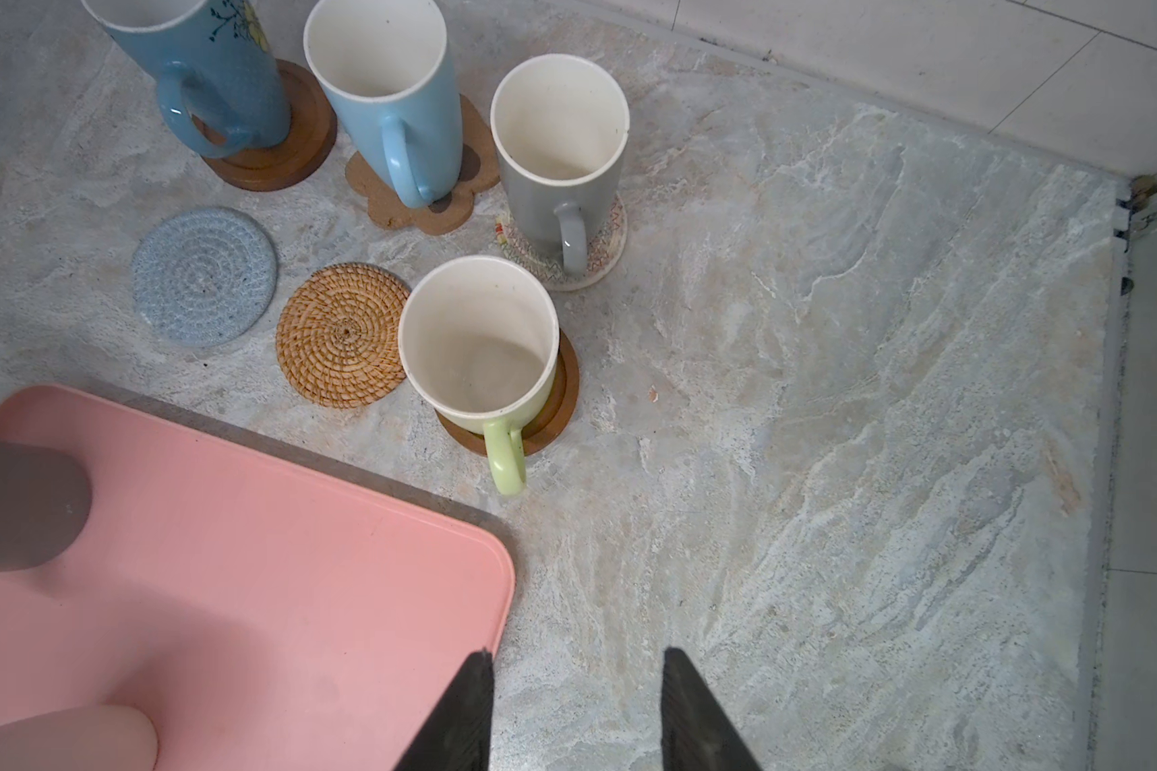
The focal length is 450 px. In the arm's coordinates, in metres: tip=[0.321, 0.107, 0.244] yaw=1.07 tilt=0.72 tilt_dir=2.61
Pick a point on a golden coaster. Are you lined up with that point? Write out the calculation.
Golden coaster: at (336, 332)
Where the gripper would land if lowered straight down: (554, 582)
Offset right in the picture ≈ -0.165 m
Offset up in the picture ≈ 0.170 m
Picture right, in the arm's axes = (cos(yaw), sin(yaw)) = (cos(1.07), sin(1.07)) = (0.480, 0.877)
Picture up, in the arm's axes = (-sin(yaw), cos(yaw)) = (-0.877, 0.480)
Move = offset right · picture right + offset up · picture up = -0.165 · (0.480, 0.877) + 0.170 · (-0.877, 0.480) = (-0.228, -0.063) m
New position = tip + move = (0.321, 0.107) + (-0.228, -0.063) = (0.093, 0.044) m
Distance to move = √((-0.228)² + (-0.063)²) = 0.237 m
Lined up (within 0.02 m)? 0.237 ≥ 0.02, so no
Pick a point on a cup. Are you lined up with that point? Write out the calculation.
Cup: at (376, 26)
Where the gripper would land if lowered straight down: (554, 582)
Offset right in the picture ≈ -0.113 m
Offset up in the picture ≈ 0.318 m
Picture right, in the arm's axes = (cos(yaw), sin(yaw)) = (cos(1.07), sin(1.07)) = (0.480, 0.877)
Picture up, in the arm's axes = (-sin(yaw), cos(yaw)) = (-0.877, 0.480)
Move = offset right · picture right + offset up · picture up = -0.113 · (0.480, 0.877) + 0.318 · (-0.877, 0.480) = (-0.333, 0.054) m
New position = tip + move = (0.321, 0.107) + (-0.333, 0.054) = (-0.012, 0.161) m
Distance to move = √((-0.333)² + 0.054²) = 0.337 m
Lined up (within 0.02 m)? 0.337 ≥ 0.02, so no
